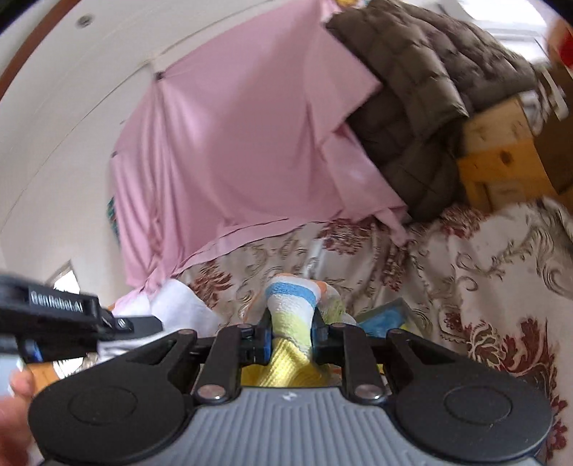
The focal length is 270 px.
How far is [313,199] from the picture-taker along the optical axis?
0.918m

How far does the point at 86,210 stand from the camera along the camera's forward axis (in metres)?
1.209

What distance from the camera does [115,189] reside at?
110.0 centimetres

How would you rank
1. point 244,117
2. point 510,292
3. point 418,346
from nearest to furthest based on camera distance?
point 418,346, point 510,292, point 244,117

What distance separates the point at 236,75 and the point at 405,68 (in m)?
0.798

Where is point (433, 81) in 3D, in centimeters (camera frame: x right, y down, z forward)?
(27.3, -29.0, 39.0)

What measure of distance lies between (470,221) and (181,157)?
3.370ft

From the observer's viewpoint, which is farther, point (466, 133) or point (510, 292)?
point (466, 133)

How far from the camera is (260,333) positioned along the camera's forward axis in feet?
0.323

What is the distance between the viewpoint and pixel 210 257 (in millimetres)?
739

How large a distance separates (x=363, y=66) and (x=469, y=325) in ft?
2.010

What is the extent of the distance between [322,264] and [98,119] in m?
1.475

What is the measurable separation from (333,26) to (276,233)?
0.631 m

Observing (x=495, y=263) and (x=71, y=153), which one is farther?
(x=71, y=153)

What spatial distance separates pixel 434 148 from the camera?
488 mm

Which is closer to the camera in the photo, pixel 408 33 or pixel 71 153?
pixel 408 33

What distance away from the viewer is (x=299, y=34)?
936 mm

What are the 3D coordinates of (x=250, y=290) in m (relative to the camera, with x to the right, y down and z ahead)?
(-0.079, 0.126, 0.575)

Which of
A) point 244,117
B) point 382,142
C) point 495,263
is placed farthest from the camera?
point 244,117

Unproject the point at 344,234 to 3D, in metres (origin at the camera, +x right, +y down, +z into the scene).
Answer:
(0.128, 0.003, 0.588)

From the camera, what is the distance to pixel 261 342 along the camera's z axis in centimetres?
9.4

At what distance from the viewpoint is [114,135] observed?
3.732 ft

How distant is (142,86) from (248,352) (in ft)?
4.845
